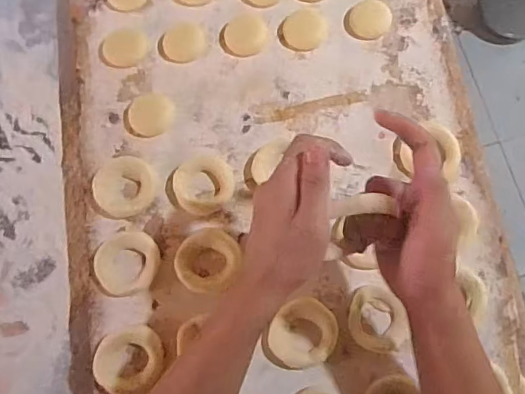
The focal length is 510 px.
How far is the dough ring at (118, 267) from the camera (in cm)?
51.8
